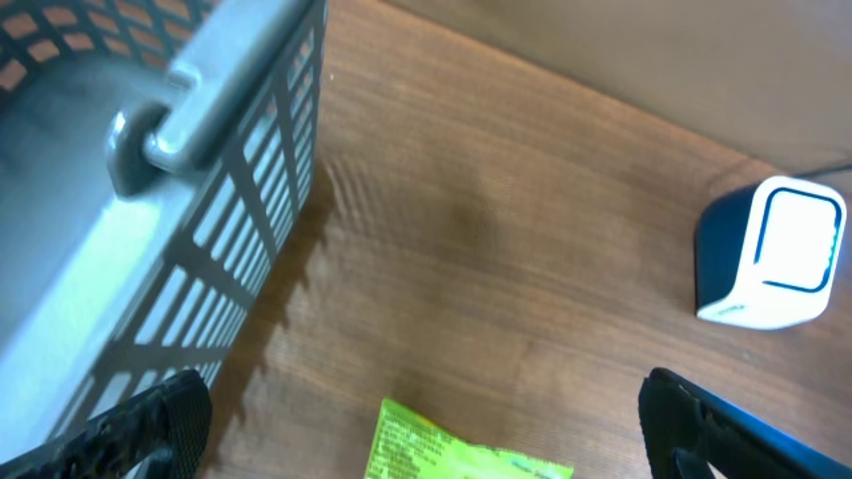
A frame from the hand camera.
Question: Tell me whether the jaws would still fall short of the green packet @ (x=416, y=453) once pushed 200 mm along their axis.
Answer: No.

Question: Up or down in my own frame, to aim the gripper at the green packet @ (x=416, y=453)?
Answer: Down.

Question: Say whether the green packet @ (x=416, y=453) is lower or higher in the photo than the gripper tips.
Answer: Lower.

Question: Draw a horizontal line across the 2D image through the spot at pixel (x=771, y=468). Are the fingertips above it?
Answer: Yes.

